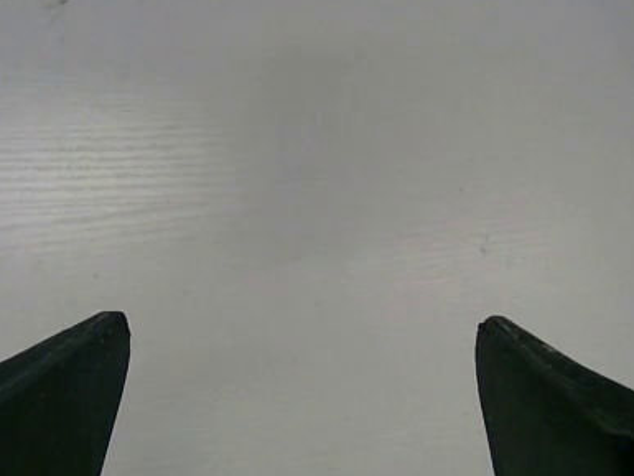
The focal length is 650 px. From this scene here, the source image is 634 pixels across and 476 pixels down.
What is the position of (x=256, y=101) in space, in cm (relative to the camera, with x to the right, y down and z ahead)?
(-3.3, -7.4, 35.0)

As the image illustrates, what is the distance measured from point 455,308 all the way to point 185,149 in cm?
17.0

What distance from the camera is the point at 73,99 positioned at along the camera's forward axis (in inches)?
12.98

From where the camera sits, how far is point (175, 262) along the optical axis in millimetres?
328

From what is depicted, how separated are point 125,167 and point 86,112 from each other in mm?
34

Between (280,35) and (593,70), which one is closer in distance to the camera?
(280,35)

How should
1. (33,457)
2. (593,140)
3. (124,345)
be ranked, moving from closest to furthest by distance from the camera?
(33,457)
(124,345)
(593,140)

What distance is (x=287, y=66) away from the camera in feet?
1.172

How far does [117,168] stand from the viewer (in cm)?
32.9

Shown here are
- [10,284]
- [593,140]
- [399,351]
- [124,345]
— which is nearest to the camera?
[124,345]

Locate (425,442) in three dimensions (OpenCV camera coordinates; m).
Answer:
(0.058, 0.109, 0.340)

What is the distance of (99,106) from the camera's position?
1.090 ft

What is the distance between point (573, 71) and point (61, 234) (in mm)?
312

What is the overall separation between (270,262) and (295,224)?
0.080 ft

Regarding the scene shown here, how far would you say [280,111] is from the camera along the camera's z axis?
35.2 centimetres

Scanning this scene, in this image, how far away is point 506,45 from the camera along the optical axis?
1.276 feet

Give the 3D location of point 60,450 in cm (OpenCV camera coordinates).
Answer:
(-4.5, 3.7, 11.2)

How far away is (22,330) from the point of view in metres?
0.308

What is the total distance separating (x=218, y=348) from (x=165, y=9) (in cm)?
18.3

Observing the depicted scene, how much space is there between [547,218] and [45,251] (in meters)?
0.276

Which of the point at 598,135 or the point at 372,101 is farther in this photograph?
the point at 598,135

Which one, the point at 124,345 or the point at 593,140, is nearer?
the point at 124,345

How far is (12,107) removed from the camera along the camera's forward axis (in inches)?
12.71
